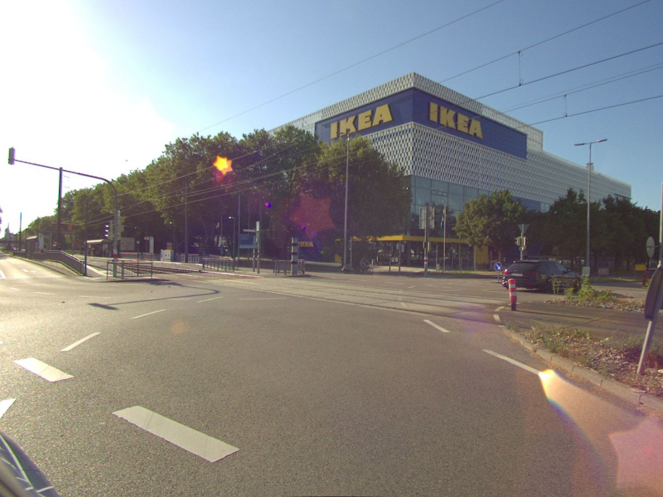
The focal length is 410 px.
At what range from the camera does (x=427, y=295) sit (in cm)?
1515

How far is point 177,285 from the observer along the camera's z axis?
19475mm

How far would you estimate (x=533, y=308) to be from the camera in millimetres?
11495

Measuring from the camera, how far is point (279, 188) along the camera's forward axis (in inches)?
2222

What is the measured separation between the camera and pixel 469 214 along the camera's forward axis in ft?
182

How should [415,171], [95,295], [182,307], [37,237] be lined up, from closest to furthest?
[182,307], [95,295], [37,237], [415,171]

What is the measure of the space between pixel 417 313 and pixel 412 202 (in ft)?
146

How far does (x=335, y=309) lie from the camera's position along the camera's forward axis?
11.1 metres

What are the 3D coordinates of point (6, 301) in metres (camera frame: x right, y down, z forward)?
(-10.49, 1.66, 13.57)

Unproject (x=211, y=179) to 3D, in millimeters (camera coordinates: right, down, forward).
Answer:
(-18952, -10695, 65727)

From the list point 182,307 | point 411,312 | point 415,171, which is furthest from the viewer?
point 415,171

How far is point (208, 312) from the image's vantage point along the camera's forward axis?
10512 mm

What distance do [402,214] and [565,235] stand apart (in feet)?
115

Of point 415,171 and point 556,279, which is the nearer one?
point 556,279

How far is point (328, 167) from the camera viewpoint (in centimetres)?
5226

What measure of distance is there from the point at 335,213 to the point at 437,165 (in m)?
32.4

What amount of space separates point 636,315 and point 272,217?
51.1m

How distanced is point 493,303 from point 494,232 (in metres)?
42.8

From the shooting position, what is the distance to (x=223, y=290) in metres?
16.9

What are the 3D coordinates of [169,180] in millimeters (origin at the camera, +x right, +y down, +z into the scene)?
(-25935, -10555, 66834)

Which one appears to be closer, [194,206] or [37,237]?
[37,237]

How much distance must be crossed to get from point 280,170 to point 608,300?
5031 centimetres

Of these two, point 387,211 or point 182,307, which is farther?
point 387,211
